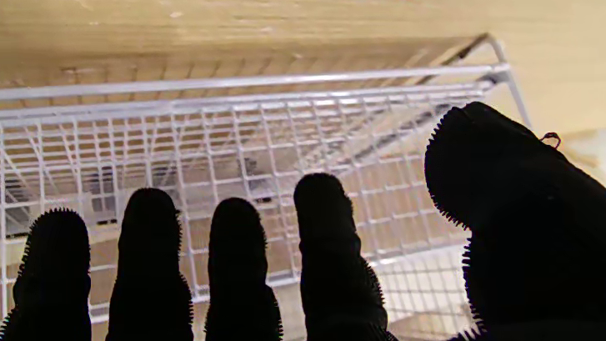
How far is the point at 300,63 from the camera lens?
0.242 meters

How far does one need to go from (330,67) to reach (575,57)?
20.5 cm

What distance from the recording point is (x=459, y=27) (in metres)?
0.243

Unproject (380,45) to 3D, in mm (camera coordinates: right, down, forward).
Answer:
(41, -67, 242)

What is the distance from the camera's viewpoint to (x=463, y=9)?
0.224 meters

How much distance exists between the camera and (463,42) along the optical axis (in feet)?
0.868

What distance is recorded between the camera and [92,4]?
152mm

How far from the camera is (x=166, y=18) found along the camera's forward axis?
0.172 metres

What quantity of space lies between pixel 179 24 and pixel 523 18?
18.6 centimetres

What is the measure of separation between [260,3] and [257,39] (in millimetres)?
30

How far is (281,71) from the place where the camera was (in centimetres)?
24.6

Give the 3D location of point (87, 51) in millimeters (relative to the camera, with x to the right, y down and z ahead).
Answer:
(-91, -50, 181)

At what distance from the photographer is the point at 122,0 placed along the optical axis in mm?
154

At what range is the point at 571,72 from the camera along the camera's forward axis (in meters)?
0.374

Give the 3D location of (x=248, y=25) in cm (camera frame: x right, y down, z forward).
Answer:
(-2.4, -6.3, 19.1)
